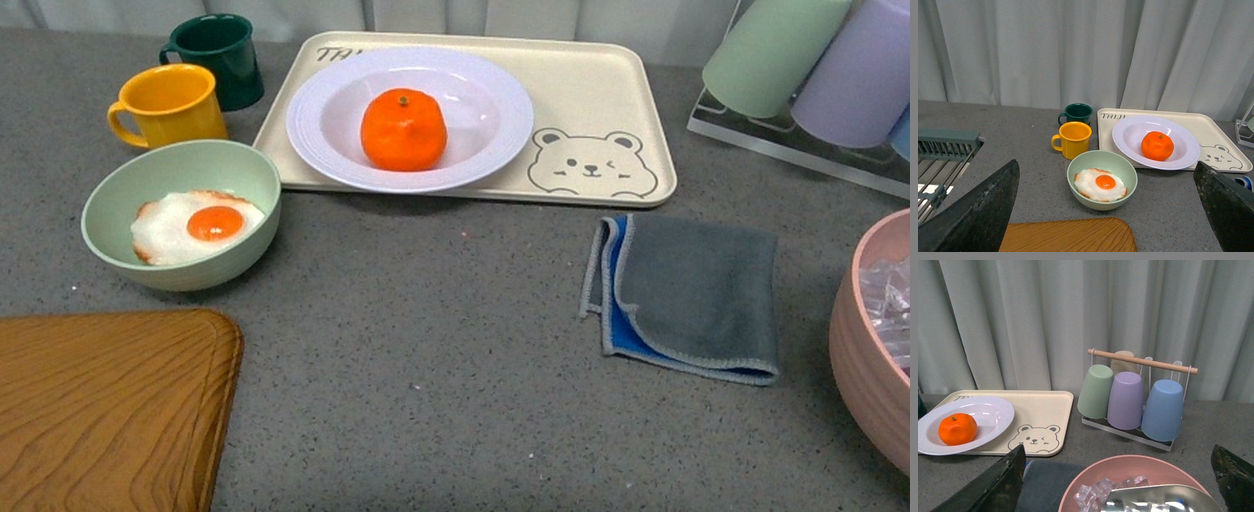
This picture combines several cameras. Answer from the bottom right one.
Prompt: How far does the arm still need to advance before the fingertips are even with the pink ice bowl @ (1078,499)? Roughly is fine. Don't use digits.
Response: one hundred twenty-four millimetres

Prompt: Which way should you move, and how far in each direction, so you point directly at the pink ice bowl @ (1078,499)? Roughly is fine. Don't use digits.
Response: left by thirty-one millimetres, down by two hundred five millimetres

